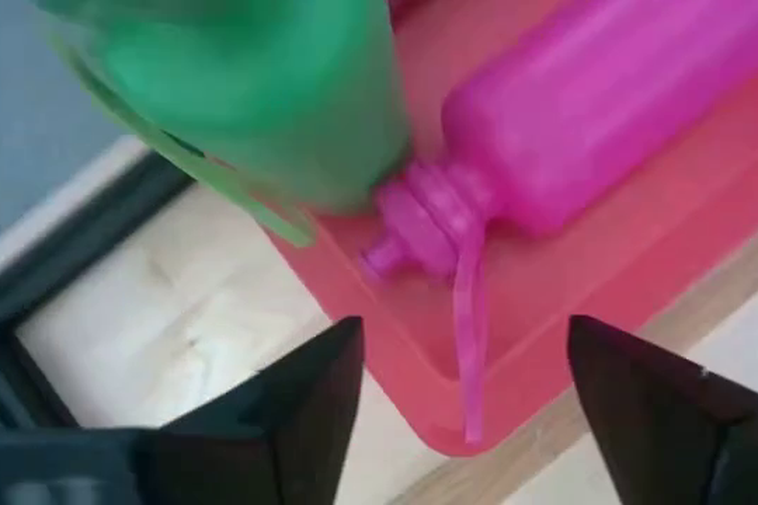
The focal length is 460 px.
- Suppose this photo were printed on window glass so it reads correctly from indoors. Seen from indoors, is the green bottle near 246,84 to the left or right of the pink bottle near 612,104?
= left
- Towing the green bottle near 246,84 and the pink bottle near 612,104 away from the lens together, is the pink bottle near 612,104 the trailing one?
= no
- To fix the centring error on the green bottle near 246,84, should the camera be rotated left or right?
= left
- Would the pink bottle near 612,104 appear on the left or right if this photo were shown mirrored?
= left
